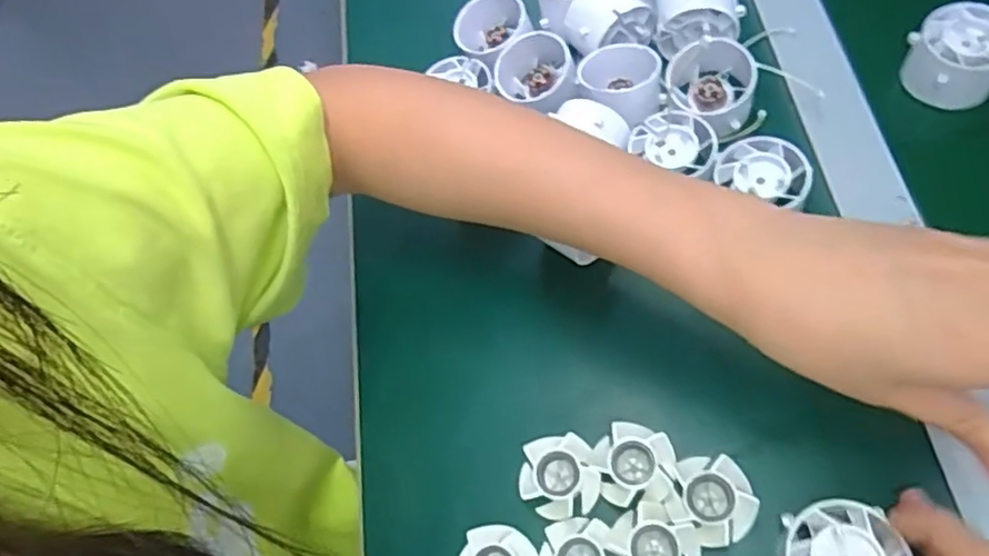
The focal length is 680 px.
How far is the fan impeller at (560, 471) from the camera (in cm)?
35.0
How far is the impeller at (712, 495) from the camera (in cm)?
33.4
